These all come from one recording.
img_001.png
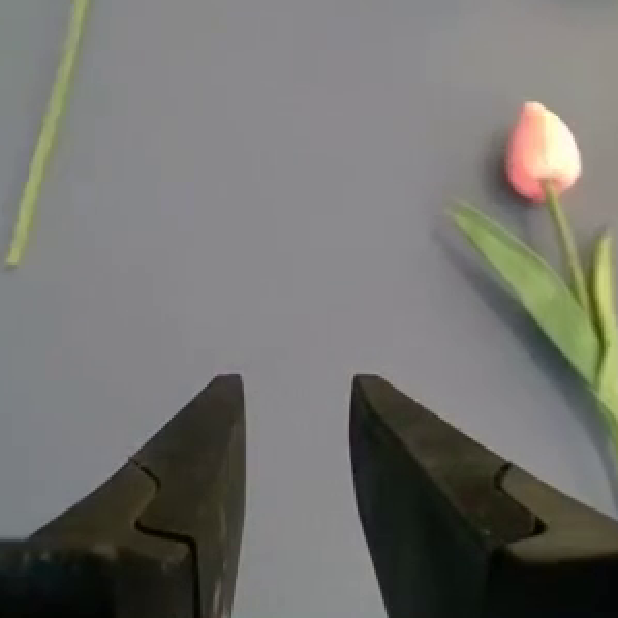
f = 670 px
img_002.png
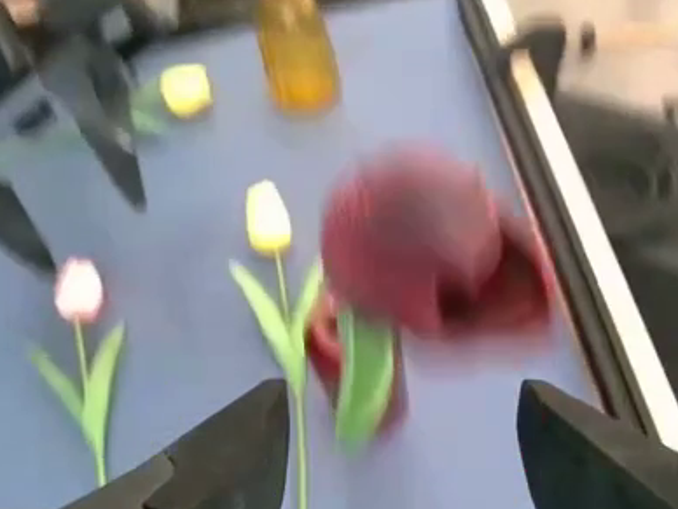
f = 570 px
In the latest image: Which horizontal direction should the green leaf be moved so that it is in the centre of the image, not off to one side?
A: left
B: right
B
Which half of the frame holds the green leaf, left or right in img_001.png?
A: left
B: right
B
